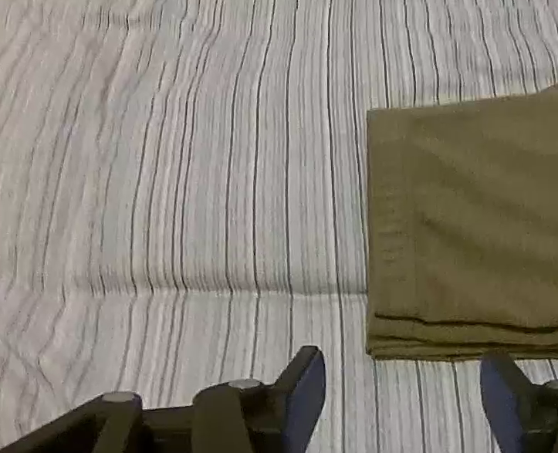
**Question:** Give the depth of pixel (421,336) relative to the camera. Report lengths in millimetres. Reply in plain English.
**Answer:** The distance from the camera to pixel (421,336) is 329 mm.

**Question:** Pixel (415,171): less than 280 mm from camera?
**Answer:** No

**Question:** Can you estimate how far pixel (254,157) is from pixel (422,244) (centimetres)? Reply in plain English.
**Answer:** Between pixel (422,244) and pixel (254,157), the distance is 15.0 cm.

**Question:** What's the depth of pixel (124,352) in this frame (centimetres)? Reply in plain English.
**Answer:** Pixel (124,352) appears at a camera distance of 37.9 cm.

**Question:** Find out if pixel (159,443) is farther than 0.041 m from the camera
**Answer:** Yes

